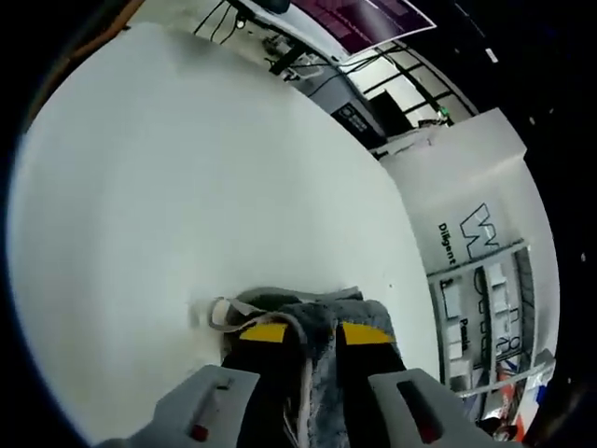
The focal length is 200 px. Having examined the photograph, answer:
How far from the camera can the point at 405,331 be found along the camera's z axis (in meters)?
0.390

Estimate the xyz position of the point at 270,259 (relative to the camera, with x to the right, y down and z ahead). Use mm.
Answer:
(-37, 24, 180)

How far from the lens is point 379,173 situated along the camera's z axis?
697 mm

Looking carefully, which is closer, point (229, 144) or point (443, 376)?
point (229, 144)

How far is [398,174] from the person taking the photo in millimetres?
2387

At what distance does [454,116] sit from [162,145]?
388.2 centimetres

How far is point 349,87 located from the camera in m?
1.604

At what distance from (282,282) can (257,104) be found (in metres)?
0.262

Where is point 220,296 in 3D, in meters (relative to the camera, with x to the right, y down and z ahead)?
(-0.066, 0.047, 0.130)

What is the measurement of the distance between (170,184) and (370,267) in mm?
326

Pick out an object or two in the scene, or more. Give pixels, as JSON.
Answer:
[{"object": "towel", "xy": [318, 314]}]

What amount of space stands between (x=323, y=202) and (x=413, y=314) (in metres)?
0.445

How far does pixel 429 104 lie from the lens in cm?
253.8

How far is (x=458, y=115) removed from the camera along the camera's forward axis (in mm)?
2208

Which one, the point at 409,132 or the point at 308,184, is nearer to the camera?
the point at 308,184

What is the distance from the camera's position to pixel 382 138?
2188 millimetres

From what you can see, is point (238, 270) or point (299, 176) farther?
point (299, 176)

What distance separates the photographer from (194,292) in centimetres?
11.5
